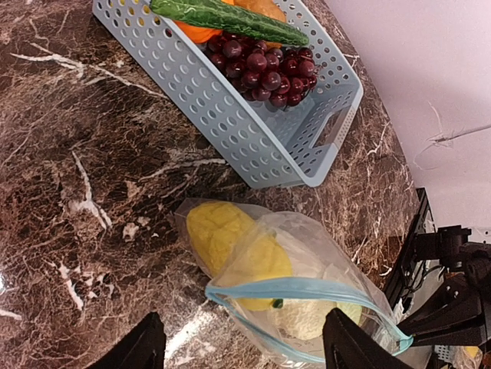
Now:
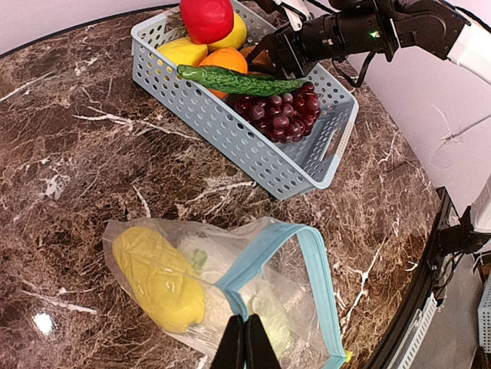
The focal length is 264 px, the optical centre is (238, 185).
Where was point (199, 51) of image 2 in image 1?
out of view
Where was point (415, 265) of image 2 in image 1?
[389, 269]
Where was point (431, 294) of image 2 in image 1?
[399, 301]
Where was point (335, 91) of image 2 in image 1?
[339, 68]
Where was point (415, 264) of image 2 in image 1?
[389, 268]
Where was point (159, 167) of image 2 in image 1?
[110, 129]
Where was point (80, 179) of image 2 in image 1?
[7, 139]
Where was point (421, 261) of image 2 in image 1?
[395, 266]
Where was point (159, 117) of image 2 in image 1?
[119, 63]
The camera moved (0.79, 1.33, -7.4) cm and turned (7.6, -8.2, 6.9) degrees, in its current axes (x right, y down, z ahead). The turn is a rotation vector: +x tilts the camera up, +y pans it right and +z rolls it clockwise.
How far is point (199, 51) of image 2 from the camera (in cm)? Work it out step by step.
Match in image 1: out of view, so can't triangulate
Estimated depth ≈ 31.2 cm
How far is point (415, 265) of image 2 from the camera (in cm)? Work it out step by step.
Match in image 1: (389, 269)
Lens distortion: too large to triangulate
Estimated depth ≈ 43.9 cm
